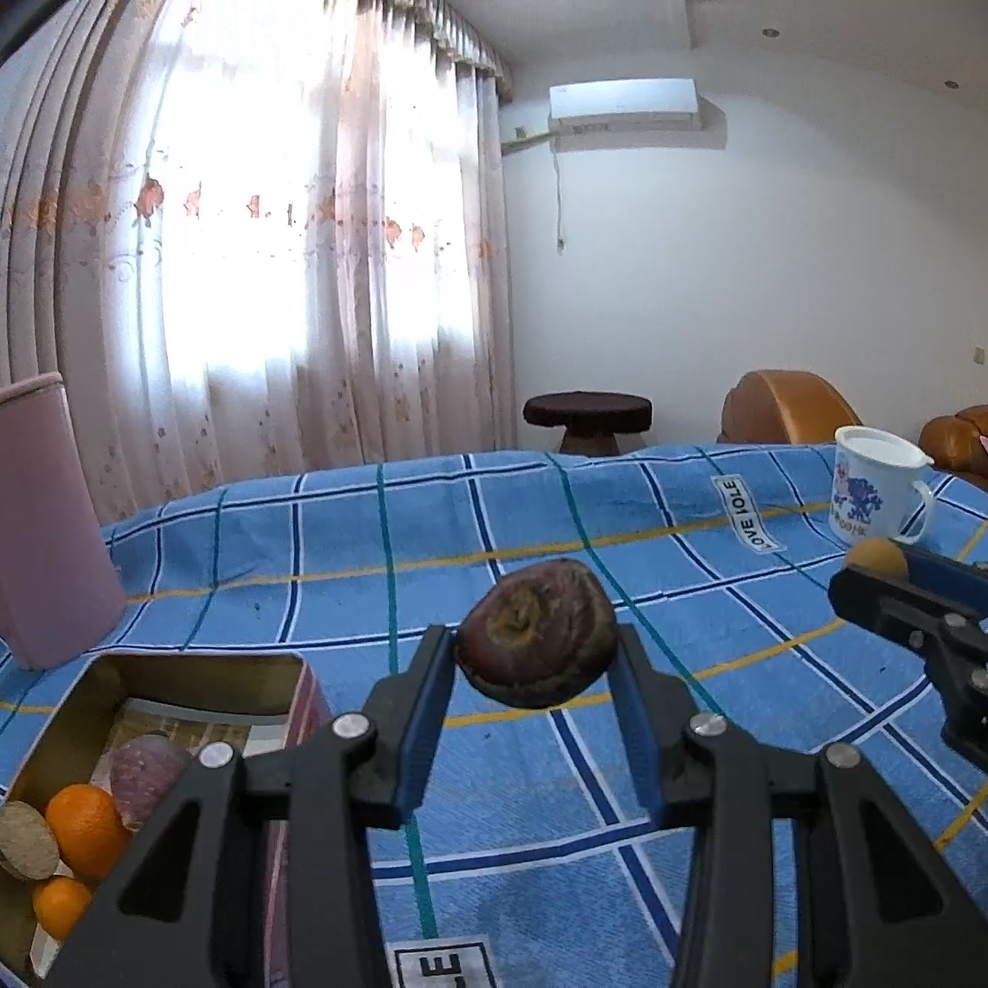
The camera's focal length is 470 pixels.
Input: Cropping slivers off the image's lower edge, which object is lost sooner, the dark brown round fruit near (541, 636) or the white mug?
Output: the dark brown round fruit
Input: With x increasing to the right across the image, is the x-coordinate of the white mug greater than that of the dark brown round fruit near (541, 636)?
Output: yes
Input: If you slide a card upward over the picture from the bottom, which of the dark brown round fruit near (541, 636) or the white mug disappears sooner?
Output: the dark brown round fruit
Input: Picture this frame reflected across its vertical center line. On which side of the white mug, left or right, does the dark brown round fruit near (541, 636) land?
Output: right
